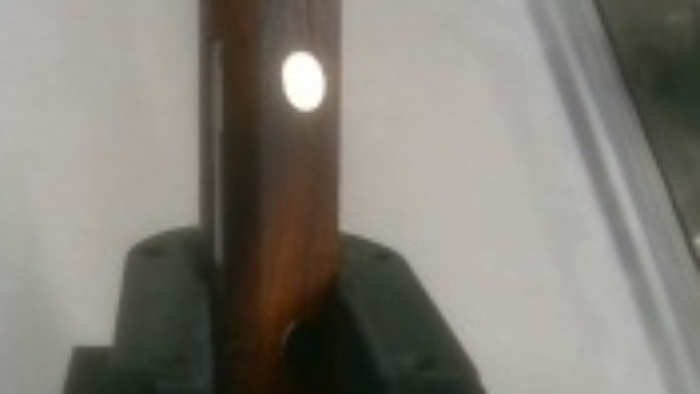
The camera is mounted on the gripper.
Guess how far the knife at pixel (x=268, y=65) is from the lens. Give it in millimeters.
About 77 mm
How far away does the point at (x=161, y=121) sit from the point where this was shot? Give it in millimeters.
About 164 mm
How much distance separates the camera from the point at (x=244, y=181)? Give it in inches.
About 3.0 in
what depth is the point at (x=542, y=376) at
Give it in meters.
About 0.199 m
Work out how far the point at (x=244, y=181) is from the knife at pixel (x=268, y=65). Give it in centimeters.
About 1.0 cm
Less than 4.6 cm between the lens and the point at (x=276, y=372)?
No
